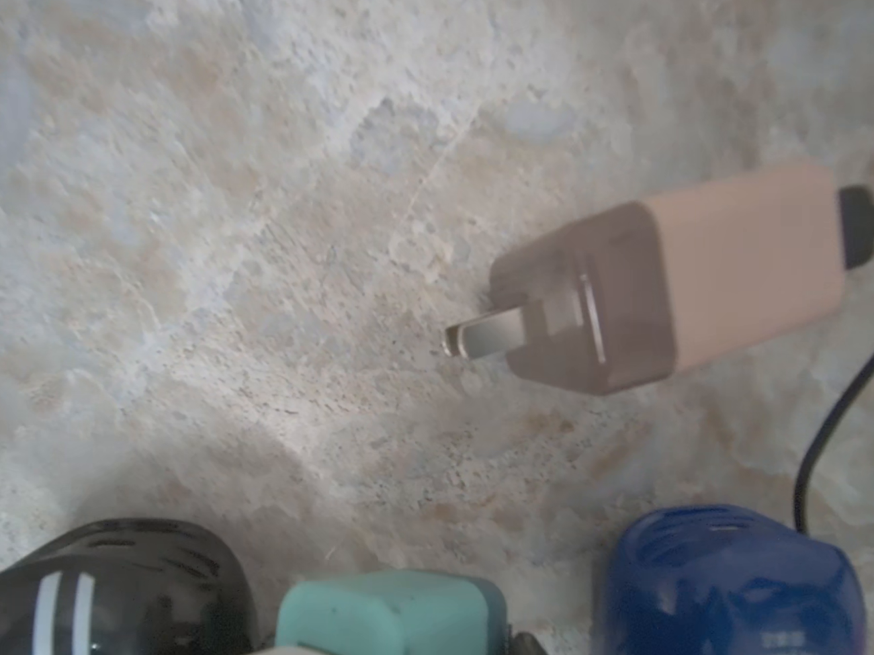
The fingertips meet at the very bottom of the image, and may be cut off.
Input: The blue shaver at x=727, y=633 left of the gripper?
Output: No
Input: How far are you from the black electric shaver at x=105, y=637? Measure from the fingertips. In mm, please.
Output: 55 mm
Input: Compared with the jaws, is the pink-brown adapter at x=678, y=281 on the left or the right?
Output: Right
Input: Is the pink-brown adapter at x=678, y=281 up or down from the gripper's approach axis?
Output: Up
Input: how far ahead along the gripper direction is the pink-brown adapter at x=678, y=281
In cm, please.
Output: 0.7 cm
